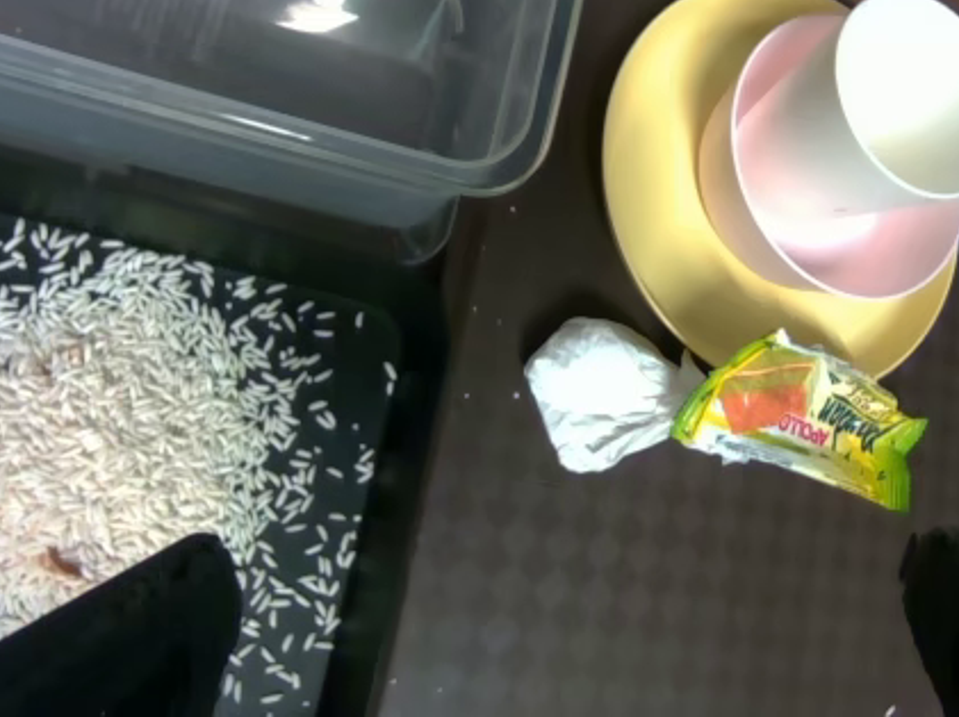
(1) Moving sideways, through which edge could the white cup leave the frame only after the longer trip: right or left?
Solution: Left
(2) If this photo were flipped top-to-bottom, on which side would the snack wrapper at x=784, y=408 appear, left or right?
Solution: Right
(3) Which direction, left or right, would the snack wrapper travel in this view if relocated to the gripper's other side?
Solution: Left
